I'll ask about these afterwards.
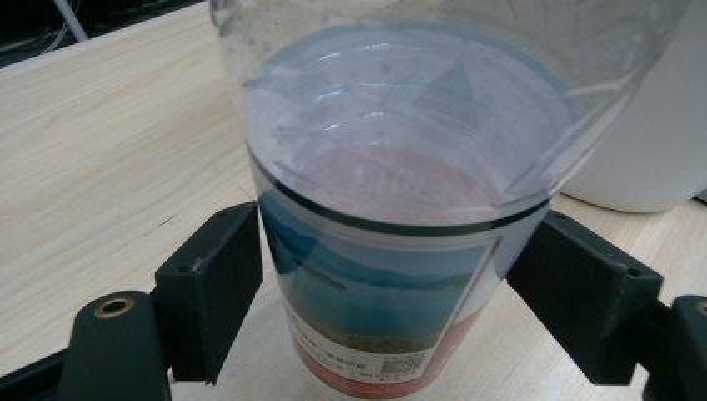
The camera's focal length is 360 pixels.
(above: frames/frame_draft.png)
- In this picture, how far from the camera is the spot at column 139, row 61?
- 0.321 meters.
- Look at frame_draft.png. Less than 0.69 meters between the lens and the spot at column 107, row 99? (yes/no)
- Yes.
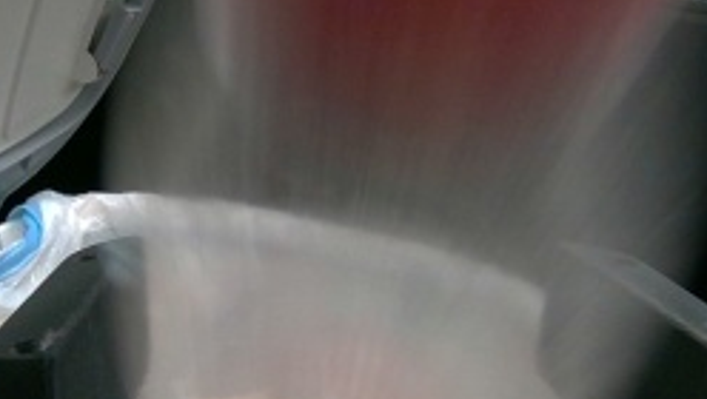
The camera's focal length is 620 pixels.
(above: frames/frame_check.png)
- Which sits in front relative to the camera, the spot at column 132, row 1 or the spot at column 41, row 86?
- The spot at column 41, row 86.
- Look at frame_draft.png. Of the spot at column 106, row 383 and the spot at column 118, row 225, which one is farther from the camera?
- The spot at column 118, row 225.
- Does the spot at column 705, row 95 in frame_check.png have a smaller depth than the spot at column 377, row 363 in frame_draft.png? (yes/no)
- No.
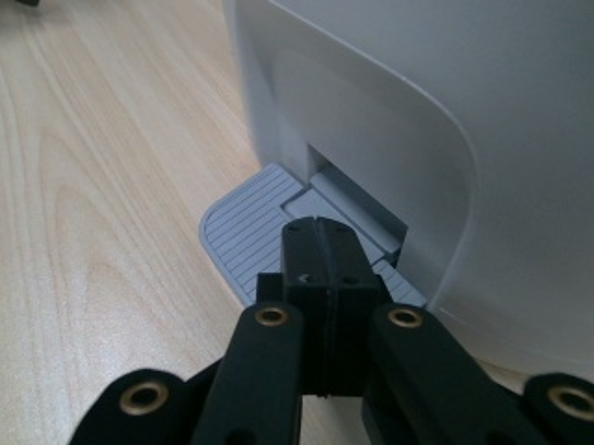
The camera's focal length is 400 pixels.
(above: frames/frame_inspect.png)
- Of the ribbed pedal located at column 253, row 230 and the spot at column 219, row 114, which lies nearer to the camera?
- The ribbed pedal located at column 253, row 230.
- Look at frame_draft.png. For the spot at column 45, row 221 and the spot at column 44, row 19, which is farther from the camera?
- The spot at column 44, row 19.
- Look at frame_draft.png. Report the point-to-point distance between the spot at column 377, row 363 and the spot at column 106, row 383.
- 0.058 meters.
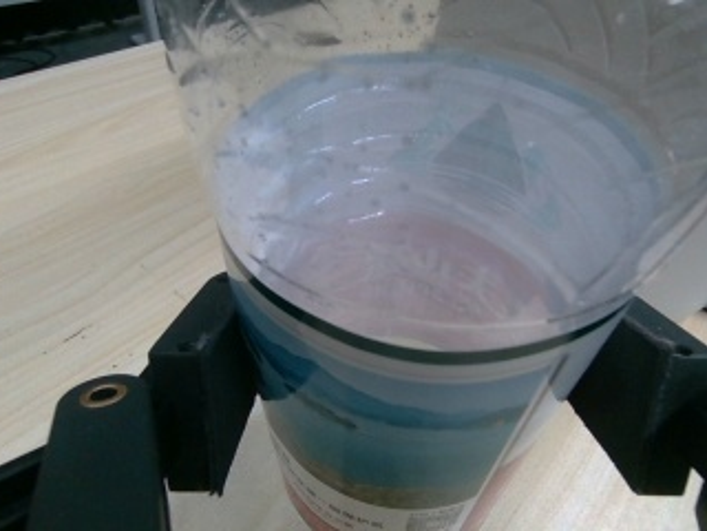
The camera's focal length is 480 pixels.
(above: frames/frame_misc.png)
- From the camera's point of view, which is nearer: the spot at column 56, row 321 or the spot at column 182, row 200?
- The spot at column 56, row 321.
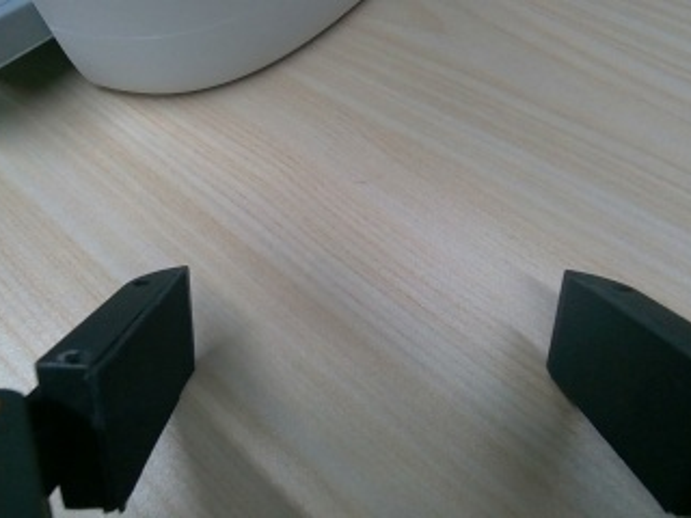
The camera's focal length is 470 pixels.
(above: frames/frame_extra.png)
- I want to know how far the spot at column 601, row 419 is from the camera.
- 0.077 meters.
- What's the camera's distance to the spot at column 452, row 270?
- 0.114 meters.
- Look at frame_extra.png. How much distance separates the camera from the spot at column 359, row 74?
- 0.148 meters.
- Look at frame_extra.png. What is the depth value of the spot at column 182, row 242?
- 0.115 meters.
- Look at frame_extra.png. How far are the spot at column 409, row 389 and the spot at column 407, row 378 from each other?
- 0.002 meters.
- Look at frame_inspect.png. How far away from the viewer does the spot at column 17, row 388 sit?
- 0.108 meters.
